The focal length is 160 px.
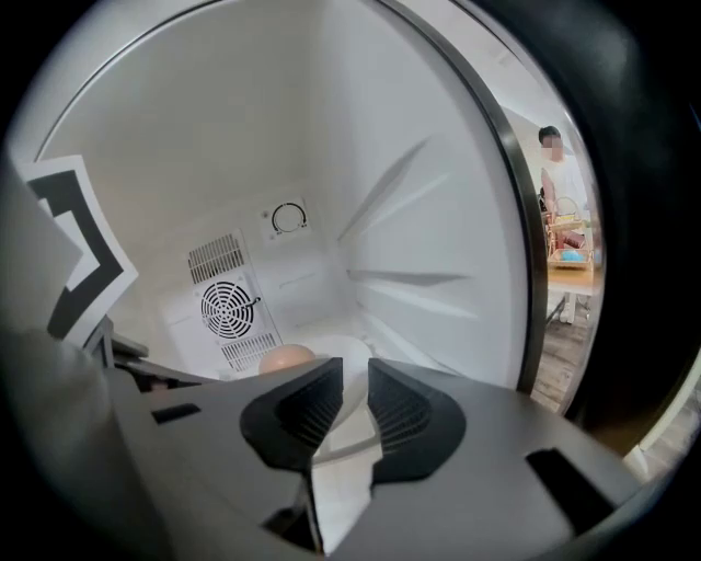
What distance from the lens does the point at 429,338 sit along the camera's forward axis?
0.070 m

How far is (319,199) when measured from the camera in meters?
0.195

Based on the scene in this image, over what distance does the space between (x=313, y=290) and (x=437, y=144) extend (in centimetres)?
20.5

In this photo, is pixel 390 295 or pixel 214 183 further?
pixel 214 183

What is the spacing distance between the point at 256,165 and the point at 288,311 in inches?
7.77

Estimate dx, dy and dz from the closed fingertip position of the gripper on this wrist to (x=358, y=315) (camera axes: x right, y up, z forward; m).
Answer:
(0.011, 0.006, 0.107)

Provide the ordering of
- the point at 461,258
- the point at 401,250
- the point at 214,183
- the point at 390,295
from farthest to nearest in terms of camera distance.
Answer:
the point at 214,183, the point at 390,295, the point at 401,250, the point at 461,258

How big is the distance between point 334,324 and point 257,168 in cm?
23.4

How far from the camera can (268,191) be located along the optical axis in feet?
0.616

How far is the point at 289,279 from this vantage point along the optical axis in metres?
0.209

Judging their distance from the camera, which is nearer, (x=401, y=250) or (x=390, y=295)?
(x=401, y=250)

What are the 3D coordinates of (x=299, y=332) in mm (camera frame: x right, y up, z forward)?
(-78, -75, 219)

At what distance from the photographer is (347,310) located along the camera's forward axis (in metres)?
0.227

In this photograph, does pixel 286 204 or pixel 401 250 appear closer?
pixel 401 250

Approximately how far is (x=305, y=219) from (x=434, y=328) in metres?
0.197

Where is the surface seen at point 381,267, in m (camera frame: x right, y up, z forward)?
(0.016, 0.006, 0.098)

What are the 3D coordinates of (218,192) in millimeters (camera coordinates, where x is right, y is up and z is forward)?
(-179, 113, 166)

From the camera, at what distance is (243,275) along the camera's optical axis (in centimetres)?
19.0

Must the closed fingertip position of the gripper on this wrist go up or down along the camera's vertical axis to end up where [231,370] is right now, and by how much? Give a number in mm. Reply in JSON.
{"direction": "down", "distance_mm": 89}

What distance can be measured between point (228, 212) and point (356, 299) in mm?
206

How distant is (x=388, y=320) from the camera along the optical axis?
0.116 m

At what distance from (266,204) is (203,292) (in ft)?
0.482

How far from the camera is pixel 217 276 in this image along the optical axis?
0.602ft

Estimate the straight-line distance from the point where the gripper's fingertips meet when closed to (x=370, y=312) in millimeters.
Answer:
60

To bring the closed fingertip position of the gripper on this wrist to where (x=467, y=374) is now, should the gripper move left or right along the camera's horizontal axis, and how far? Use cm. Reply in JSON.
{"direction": "right", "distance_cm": 5.9}

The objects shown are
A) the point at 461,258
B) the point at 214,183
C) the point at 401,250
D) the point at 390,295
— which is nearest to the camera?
the point at 461,258

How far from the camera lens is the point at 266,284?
203mm
